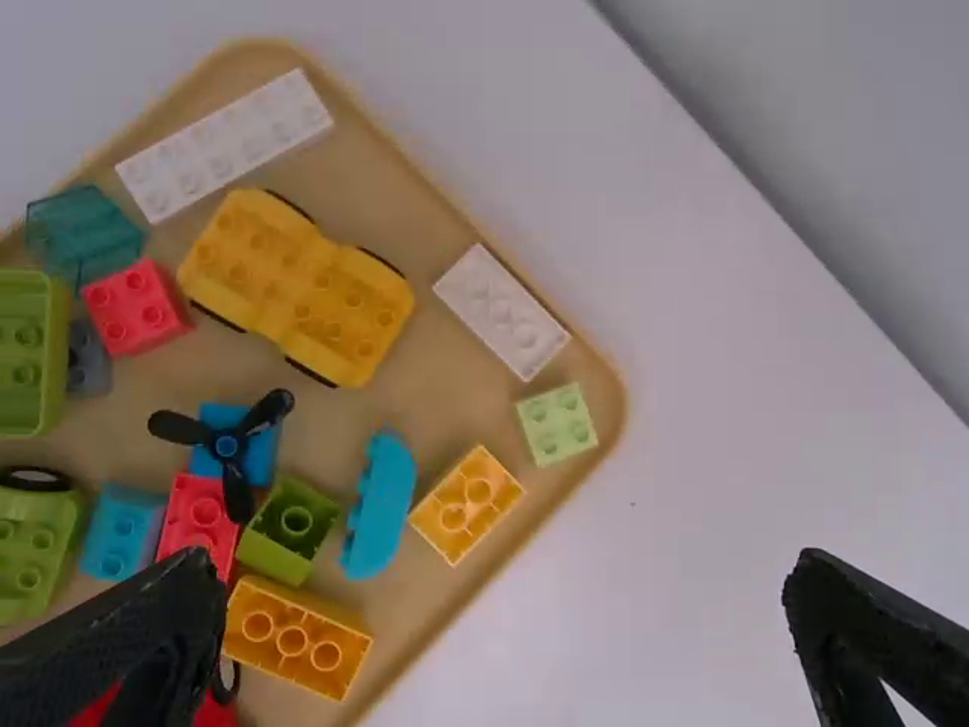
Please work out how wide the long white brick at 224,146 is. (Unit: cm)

Approximately 3.2 cm.

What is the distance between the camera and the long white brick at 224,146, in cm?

Approximately 27.5 cm.

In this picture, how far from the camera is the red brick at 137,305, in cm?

Approximately 25.6 cm.

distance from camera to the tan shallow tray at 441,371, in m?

Approximately 0.292 m.

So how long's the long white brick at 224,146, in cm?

Approximately 9.7 cm.

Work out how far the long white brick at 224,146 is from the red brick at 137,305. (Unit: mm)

Approximately 84 mm.

